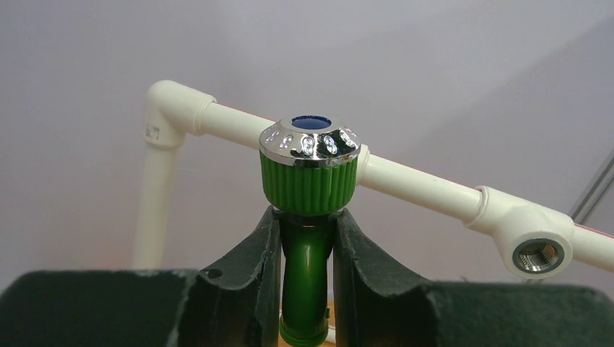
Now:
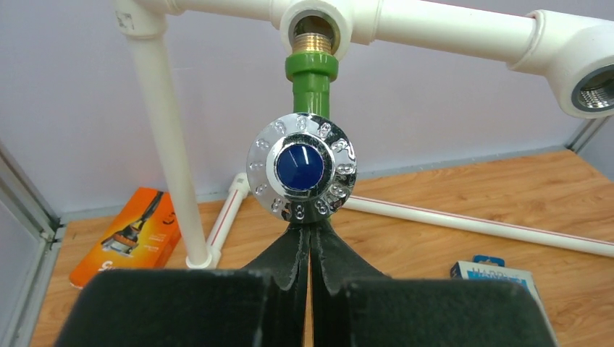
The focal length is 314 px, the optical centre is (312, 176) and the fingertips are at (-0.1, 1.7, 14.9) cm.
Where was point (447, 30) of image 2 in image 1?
[417, 187]
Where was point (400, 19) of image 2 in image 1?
[380, 173]
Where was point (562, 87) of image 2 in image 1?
[505, 249]
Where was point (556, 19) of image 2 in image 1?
[496, 195]
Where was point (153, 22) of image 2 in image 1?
[175, 138]
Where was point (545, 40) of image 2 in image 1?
[489, 209]
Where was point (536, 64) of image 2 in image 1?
[484, 226]
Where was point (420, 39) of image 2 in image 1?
[395, 190]
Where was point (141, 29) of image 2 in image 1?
[163, 141]
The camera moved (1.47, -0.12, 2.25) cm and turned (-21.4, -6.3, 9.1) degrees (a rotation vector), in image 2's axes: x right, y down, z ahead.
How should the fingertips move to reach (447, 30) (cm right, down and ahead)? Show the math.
Match in image 1: (417, 187)
Lens distortion: small, but the shift is too small to rely on once the turn is undone
Estimated depth ≈ 17.1 cm
Right of the camera ≈ 7.4 cm
Down from the camera ≈ -8.1 cm
Offset = (right, down, depth) − fingertips = (7.4, -8.1, 17.1) − (-0.1, 1.7, 14.9) = (7.5, -9.8, 2.2) cm
Between the fingers? no
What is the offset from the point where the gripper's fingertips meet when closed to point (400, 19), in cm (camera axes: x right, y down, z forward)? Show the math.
Match in image 1: (380, 173)
Lens distortion: small
Corrected for the turn = (380, 173) rotated by (21.4, 6.3, -9.1) degrees = (413, 32)
Shift in x = 413 − 400 = 13 px
Pixels from centre = 413 − 312 = 101 px
Depth = (focal length × move right − pixels from centre × move ahead) / shift = (314 × 1.47 − 101 × 2.25) / 13 = (461.58 − 227.25) / 13 = 234.33 / 13 = 18.0 cm
Right of the camera = (x − centre x) × depth / focal length = (400 − 312) × 18.0 / 314 = 5.0 cm
Down from the camera = (y − centre y) × depth / focal length = (19 − 176) × 18.0 / 314 = -9.0 cm
Offset = (right, down, depth) − fingertips = (5.0, -9.0, 18.0) − (-0.1, 1.7, 14.9) = (5.1, -10.7, 3.1) cm
Between the fingers? no
